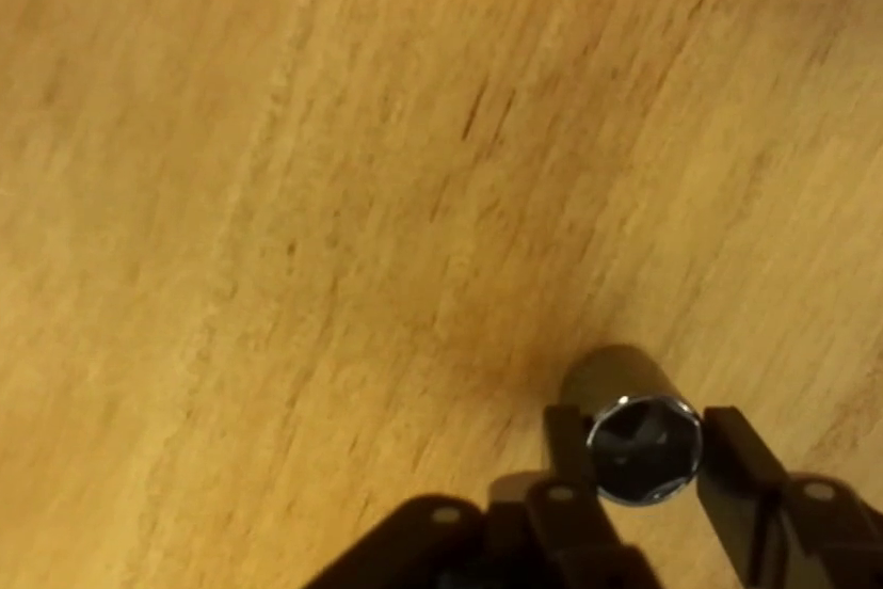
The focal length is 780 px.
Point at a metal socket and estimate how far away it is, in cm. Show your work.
Pixel: (625, 385)
Edges: (604, 347), (667, 497)
Apparent size = √((667 − 604)² + (497 − 347)²) = 163 px
Real size ≈ 3.6 cm
Distance from the camera = focal length × real size / apparent size = 780 × 3.6 / 163 = 17.2 cm
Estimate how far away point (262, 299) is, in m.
0.164
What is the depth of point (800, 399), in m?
0.192
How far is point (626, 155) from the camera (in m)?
0.165
